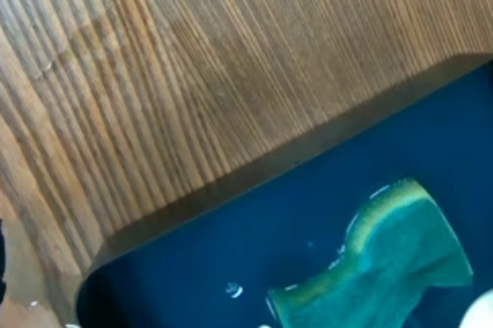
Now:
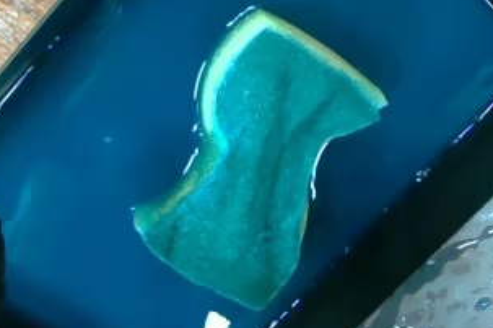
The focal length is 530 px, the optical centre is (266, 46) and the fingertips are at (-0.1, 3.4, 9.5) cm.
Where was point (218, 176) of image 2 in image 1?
[349, 286]
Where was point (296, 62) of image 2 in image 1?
[437, 227]
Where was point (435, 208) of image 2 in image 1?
out of view
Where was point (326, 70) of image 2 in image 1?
[452, 239]
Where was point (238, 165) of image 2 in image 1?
[375, 285]
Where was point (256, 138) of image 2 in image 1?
[396, 271]
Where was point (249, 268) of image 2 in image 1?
out of view
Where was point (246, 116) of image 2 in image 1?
[396, 253]
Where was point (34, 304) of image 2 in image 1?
[142, 327]
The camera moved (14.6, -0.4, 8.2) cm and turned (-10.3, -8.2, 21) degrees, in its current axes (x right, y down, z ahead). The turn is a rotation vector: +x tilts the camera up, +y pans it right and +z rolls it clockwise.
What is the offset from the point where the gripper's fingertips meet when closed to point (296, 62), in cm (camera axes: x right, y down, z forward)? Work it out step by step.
Match in image 1: (437, 227)
Lens distortion: small
With the camera's turn undone = (437, 227) rotated by (10.3, 8.2, -21) degrees = (556, 48)
Parallax in x = 556 - 296 = 260 px
Pixels from centre = 556 - 266 = 290 px
Depth = (focal length * move right - pixels from centre * move ahead) / parallax = (530 * 14.6 - 290 * 8.2) / 260 = (7738 - 2378) / 260 = 5360 / 260 = 20.6 cm
Right of the camera = (x - centre x) * depth / focal length = (296 - 266) * 20.6 / 530 = 1.2 cm
Down from the camera = (y - centre y) * depth / focal length = (62 - 46) * 20.6 / 530 = 0.6 cm
From the fingertips = (right, down, depth) - fingertips = (1.2, 0.6, 20.6) - (-0.1, 3.4, 9.5) = (1.3, -2.8, 11.1) cm
Between the fingers? no
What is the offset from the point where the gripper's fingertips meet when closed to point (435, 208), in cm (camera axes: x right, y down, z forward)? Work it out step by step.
Match in image 1: out of view, so can't triangulate
Estimated depth ~ 25.6 cm
Right of the camera = (x - centre x) * depth / focal length = (435 - 266) * 25.6 / 530 = 8.2 cm
Down from the camera = (y - centre y) * depth / focal length = (208 - 46) * 25.6 / 530 = 7.8 cm
From the fingertips = (right, down, depth) - fingertips = (8.2, 7.8, 25.6) - (-0.1, 3.4, 9.5) = (8.3, 4.4, 16.1) cm
Between the fingers? no
